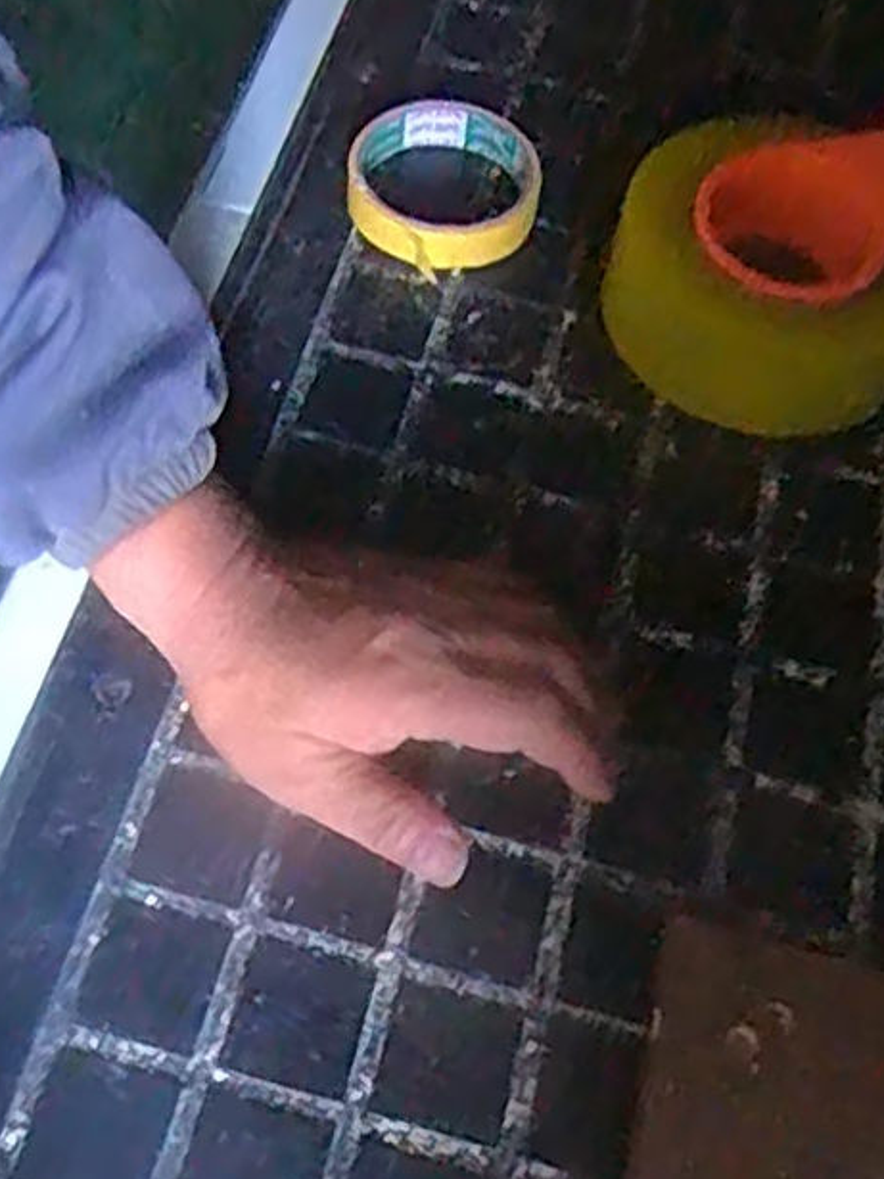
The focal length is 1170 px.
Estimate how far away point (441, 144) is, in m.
0.531
